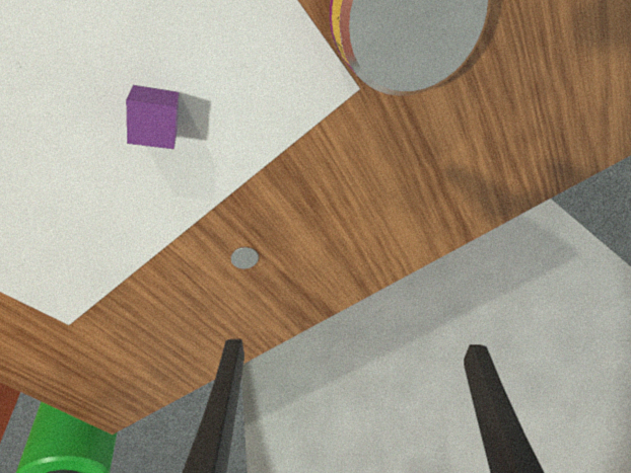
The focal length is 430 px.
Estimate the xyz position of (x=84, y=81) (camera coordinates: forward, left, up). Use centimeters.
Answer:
(24.7, 13.4, 9.0)

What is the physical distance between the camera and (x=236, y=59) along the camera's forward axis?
0.838 ft

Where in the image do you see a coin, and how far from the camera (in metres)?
(244,257), 0.346 metres

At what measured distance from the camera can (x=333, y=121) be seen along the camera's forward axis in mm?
292

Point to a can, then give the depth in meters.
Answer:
(407, 35), 0.233 meters

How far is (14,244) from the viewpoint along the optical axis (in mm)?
301

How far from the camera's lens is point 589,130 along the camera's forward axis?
0.337 metres

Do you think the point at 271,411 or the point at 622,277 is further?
the point at 271,411

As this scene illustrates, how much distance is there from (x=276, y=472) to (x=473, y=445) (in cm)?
28.7

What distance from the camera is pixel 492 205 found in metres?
0.364

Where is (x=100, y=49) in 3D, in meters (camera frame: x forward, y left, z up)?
(0.239, 0.120, 0.105)

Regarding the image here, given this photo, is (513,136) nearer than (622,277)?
Yes

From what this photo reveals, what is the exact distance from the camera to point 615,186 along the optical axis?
4.778ft

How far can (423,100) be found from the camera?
11.62 inches

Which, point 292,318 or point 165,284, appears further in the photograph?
point 292,318

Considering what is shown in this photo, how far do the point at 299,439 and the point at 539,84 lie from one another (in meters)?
0.568

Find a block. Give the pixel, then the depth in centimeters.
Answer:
(152, 116), 24.1 centimeters

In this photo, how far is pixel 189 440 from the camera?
189.3cm

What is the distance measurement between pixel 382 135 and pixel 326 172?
0.159ft

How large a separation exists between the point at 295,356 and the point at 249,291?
0.420 meters
